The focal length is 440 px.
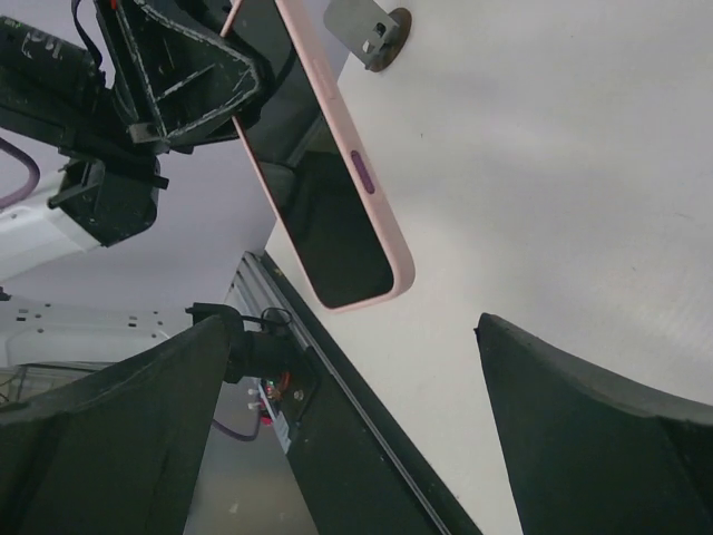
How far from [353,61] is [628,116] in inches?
19.45

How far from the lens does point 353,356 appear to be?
51.1cm

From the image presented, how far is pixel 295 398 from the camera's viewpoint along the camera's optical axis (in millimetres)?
572

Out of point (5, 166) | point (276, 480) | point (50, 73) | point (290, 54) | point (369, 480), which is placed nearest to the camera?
point (290, 54)

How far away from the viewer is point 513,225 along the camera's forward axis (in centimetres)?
37.7

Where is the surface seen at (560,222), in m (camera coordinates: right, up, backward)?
(0.160, 0.040, -0.341)

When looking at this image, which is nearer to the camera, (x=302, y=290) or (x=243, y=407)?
(x=302, y=290)

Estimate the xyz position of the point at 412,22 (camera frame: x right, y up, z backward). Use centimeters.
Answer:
(7.5, 34.1, -58.8)

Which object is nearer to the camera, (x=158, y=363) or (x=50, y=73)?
(x=158, y=363)

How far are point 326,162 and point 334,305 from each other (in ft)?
0.240

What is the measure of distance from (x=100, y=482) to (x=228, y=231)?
31.22 inches

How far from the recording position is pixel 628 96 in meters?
0.322

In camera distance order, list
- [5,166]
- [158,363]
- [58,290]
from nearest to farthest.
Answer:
[158,363] < [5,166] < [58,290]

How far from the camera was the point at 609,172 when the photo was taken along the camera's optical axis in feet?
1.048

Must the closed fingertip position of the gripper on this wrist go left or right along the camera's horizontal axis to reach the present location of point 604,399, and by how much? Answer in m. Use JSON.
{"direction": "right", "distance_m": 0.045}

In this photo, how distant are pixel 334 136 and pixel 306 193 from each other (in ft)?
0.130

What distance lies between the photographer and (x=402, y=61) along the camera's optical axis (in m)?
0.584

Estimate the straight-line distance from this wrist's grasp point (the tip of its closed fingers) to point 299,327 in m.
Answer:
0.478

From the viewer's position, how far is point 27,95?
280 mm

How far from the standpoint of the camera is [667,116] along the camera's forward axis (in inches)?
11.67

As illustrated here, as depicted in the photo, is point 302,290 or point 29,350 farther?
point 302,290

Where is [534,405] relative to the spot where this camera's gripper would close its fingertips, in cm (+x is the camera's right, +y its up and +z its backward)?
(4.3, -1.4, 4.7)

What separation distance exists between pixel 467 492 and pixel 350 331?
0.755ft

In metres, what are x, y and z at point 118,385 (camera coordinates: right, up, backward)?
(-0.048, -0.022, -0.087)

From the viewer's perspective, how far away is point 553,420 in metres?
0.093

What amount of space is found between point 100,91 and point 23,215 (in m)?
0.123

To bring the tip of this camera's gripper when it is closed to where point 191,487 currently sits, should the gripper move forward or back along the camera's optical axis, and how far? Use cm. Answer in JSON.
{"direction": "back", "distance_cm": 3.3}
